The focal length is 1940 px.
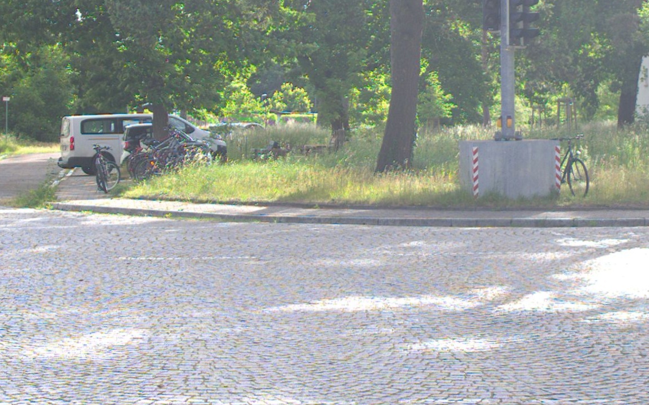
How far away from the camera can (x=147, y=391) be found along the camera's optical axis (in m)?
10.7

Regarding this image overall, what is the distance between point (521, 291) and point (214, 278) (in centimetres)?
307

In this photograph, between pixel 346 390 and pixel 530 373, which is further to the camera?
pixel 530 373

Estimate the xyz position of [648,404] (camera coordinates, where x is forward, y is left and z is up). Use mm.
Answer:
(10643, -1762, -1091)

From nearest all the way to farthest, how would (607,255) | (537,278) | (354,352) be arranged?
(354,352) < (537,278) < (607,255)

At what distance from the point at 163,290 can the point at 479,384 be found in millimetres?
6350

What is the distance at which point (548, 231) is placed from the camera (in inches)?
996

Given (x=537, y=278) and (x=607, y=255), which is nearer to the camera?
(x=537, y=278)

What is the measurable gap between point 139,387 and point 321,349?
79.3 inches

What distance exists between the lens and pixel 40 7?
49465 mm

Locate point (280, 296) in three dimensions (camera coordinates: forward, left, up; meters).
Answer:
(16.53, 0.38, -0.80)

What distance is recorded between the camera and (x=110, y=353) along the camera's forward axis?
1232 centimetres

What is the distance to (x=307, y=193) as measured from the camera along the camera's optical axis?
33521mm

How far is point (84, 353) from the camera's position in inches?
488

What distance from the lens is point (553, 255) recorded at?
2116 cm

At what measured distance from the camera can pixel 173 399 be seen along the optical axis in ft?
34.6

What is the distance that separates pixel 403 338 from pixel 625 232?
12.5 meters

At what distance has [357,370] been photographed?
38.1ft

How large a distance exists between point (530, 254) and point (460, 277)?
298cm

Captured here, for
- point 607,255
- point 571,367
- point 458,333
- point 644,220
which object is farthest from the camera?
point 644,220

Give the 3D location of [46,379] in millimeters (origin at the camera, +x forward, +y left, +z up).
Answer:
(11122, 1592, -1009)

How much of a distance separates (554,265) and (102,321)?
261 inches
